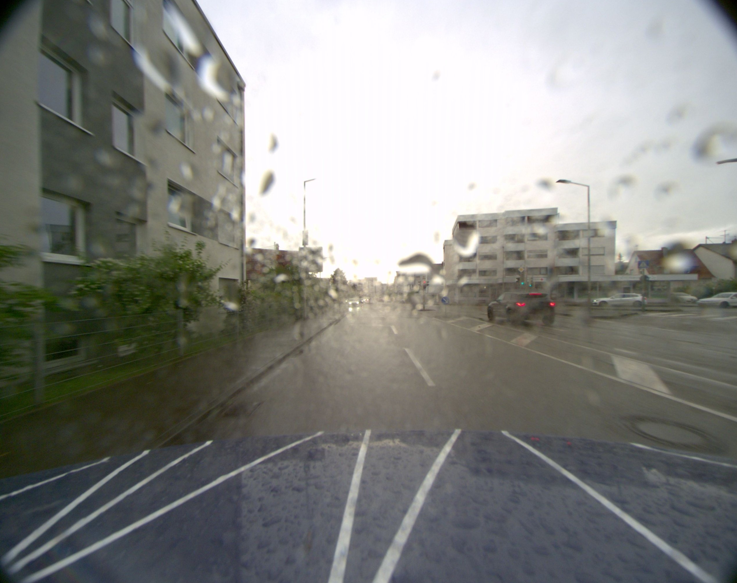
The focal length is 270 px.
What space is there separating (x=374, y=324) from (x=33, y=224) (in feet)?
41.3

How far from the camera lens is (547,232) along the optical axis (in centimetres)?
4224

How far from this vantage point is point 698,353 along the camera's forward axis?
7.08 m

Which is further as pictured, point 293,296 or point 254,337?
point 293,296

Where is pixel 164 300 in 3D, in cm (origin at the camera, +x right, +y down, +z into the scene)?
(-454, 20, 591)

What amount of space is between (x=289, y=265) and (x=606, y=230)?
152 feet

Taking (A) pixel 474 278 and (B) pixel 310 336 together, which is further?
(A) pixel 474 278

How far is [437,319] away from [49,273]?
1623cm

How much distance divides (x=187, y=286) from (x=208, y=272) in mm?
743

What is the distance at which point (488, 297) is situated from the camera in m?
45.1

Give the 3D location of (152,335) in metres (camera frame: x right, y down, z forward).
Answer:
(-4.75, 0.97, 5.82)

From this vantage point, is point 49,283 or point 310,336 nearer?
point 49,283

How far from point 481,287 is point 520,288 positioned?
40.2 feet

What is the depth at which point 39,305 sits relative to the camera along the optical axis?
142 inches

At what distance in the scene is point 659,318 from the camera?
647 inches

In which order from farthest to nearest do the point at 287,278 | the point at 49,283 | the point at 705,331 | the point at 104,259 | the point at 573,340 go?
the point at 287,278
the point at 705,331
the point at 573,340
the point at 104,259
the point at 49,283

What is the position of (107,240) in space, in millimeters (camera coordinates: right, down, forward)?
(-6118, -1175, 6268)

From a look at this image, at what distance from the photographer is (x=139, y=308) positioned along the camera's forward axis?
17.5 feet

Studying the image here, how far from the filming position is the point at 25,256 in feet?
15.7

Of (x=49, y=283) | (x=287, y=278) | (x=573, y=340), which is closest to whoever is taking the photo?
(x=49, y=283)

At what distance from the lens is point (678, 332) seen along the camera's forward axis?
11.1 metres

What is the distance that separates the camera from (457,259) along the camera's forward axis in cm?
4977

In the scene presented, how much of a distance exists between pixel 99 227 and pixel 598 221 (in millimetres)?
53545
